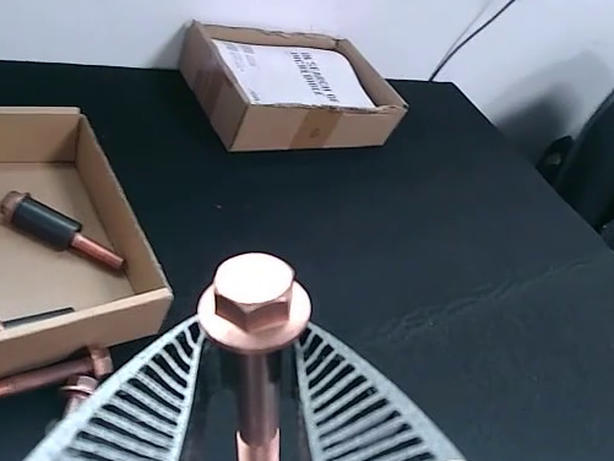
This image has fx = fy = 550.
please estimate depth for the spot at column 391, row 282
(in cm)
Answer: 43.6 cm
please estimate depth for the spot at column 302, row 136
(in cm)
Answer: 50.7 cm
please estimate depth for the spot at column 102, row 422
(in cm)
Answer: 9.1 cm
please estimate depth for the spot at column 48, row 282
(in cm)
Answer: 31.9 cm
